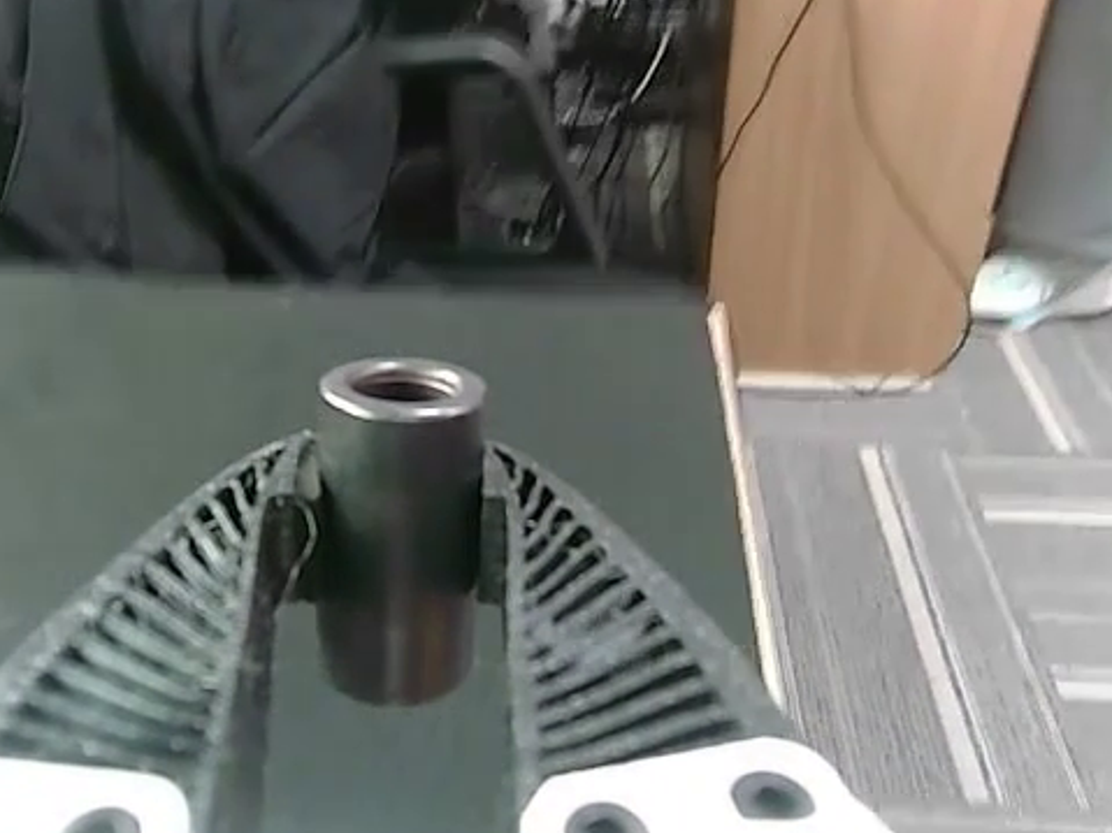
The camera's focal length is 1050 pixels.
Not the length, the width: how wide is the dark sleeve in cm?
1.8 cm.

Camera distance of the dark sleeve in cm?
11.9 cm.

Taking depth into account, what's the distance between the dark sleeve at (400, 567) and the wooden panel at (892, 59) in cm?
99.9 cm.

What's the biggest dimension of the dark sleeve in cm?
4.1 cm.

